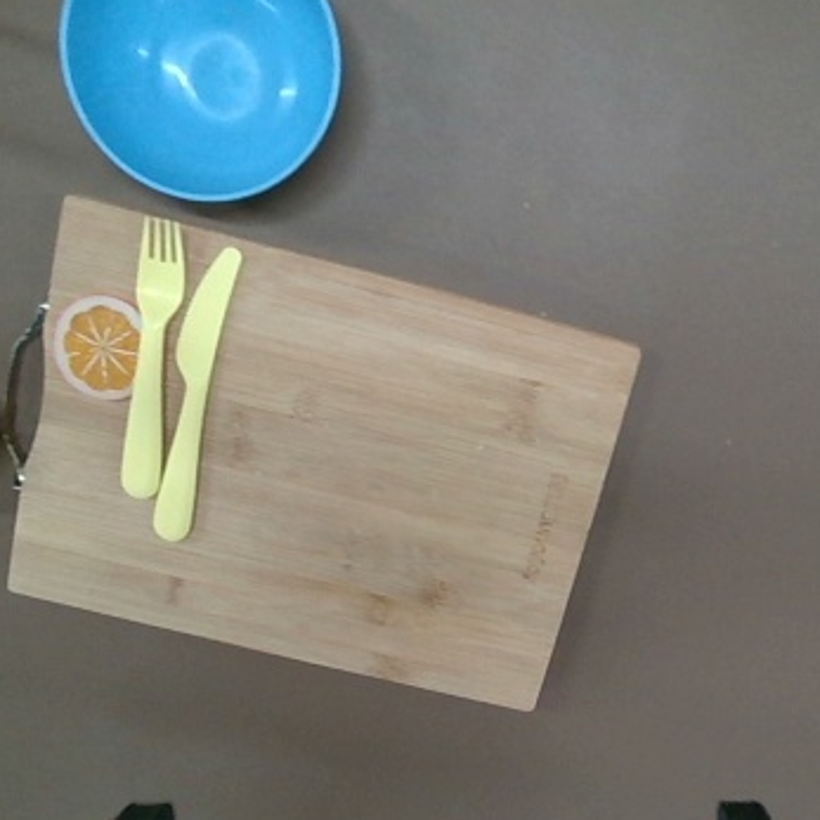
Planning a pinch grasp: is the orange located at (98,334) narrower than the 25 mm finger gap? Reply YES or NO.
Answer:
NO.
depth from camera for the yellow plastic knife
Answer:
507 mm.
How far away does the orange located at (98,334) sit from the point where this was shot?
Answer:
509 mm.
